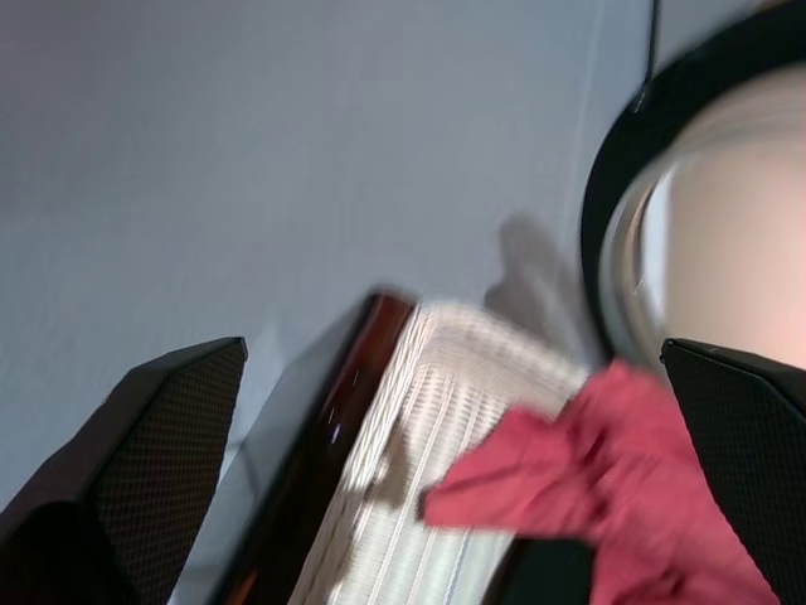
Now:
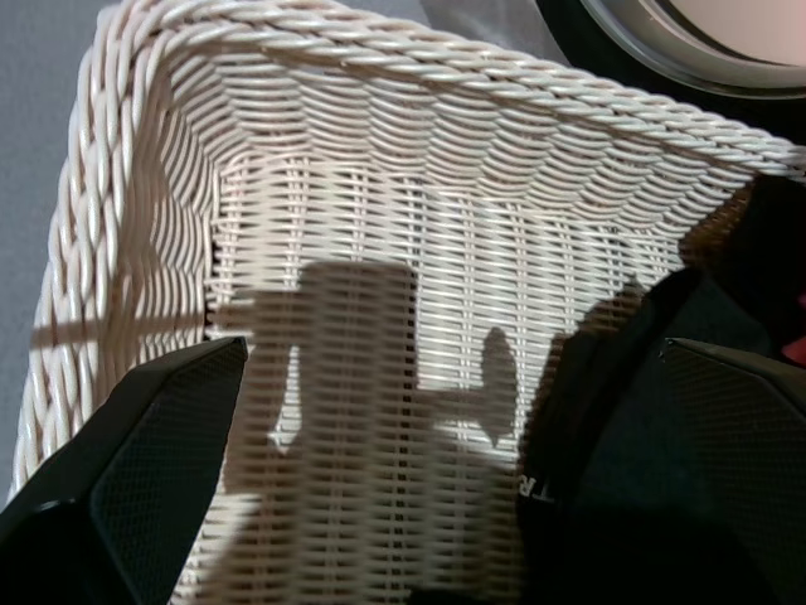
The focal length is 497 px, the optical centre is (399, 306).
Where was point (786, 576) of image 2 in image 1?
on the gripper
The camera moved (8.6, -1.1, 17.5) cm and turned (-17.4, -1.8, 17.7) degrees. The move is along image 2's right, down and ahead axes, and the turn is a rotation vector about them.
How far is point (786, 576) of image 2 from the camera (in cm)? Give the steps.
Same point in image 1: it moves with the camera, so can't triangulate
Estimated depth ≈ 7.3 cm
